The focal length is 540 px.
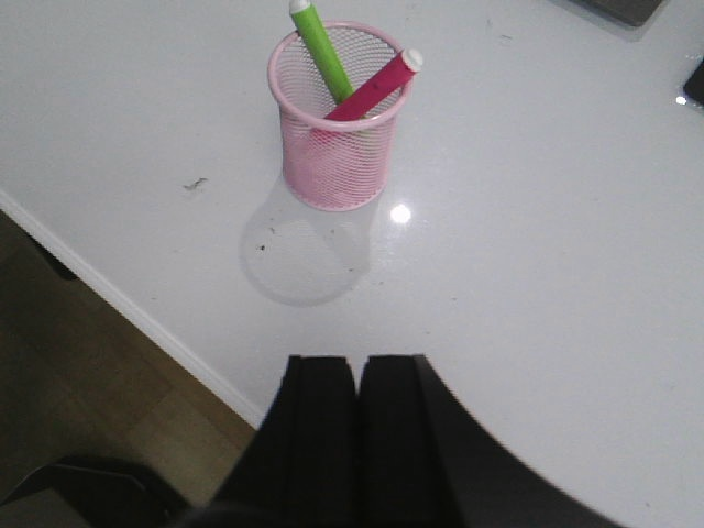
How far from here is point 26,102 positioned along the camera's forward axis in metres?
0.432

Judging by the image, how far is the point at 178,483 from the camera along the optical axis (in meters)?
0.987

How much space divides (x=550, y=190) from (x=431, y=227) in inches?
4.04

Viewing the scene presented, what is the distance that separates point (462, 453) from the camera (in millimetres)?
82

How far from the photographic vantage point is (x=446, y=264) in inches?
15.26

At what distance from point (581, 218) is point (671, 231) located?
6.8 centimetres

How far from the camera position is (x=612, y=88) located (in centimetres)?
48.1

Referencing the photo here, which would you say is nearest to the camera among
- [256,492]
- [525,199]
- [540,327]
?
[256,492]

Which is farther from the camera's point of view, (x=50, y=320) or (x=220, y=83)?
(x=50, y=320)

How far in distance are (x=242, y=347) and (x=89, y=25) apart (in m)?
0.327

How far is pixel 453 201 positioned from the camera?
0.413 meters

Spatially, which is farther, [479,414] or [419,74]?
[419,74]

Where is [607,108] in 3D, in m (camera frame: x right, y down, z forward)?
(0.223, -0.123, 0.470)

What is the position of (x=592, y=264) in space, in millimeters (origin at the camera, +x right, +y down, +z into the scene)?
(177, 10, 396)

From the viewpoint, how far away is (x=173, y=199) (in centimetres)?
39.9

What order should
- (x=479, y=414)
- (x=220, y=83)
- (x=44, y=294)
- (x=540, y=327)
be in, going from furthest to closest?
(x=44, y=294) → (x=220, y=83) → (x=540, y=327) → (x=479, y=414)

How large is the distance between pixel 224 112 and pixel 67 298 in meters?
0.876

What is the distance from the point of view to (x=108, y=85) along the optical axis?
446 millimetres

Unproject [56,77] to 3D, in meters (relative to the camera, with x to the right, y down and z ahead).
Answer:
(-0.238, -0.142, 0.446)

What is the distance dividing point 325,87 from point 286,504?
1.109 feet

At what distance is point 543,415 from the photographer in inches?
13.46

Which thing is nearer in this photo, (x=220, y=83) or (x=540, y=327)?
(x=540, y=327)

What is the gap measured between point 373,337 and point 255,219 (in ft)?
0.400
